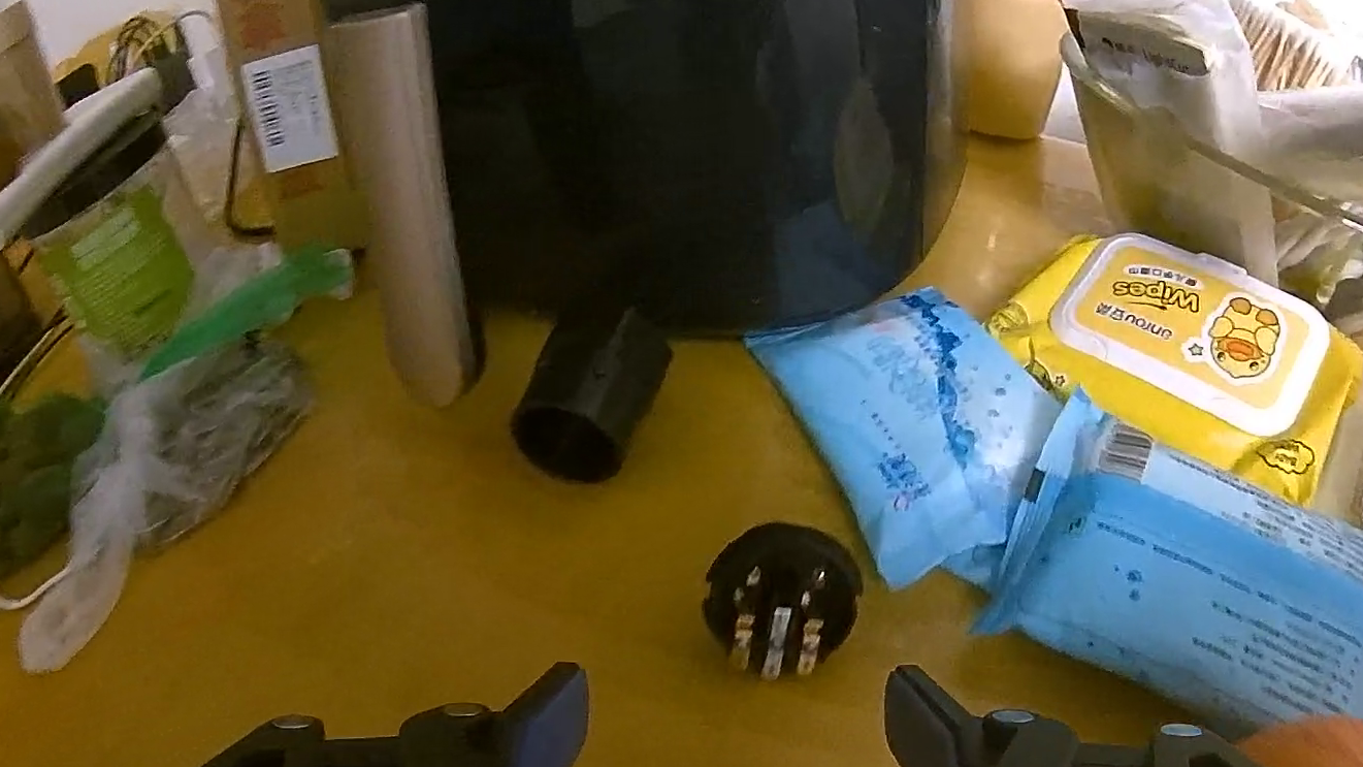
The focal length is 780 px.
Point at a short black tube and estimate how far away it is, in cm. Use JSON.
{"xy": [590, 410], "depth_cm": 23.0}
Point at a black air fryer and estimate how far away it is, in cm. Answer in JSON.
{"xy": [666, 36], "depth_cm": 19.8}
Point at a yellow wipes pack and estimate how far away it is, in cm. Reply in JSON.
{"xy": [1192, 336], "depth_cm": 22.4}
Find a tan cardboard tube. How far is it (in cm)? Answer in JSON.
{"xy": [418, 206], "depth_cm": 19.7}
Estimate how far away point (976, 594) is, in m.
0.216
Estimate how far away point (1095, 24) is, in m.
0.217
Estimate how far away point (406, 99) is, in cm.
17.5
